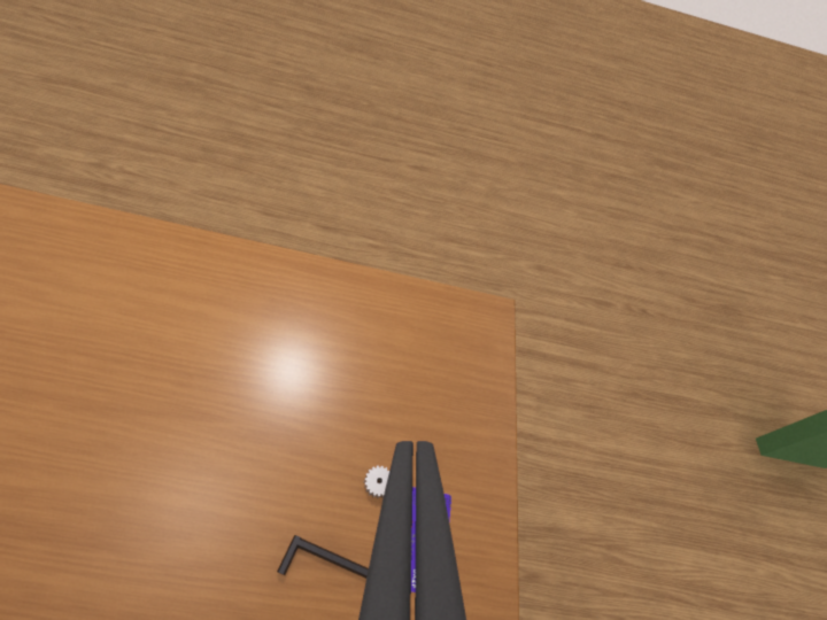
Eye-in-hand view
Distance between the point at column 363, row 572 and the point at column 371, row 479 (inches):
3
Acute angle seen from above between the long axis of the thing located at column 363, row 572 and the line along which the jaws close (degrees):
19
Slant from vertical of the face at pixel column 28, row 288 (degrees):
90
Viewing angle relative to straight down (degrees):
36
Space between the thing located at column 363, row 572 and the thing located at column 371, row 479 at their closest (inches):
2
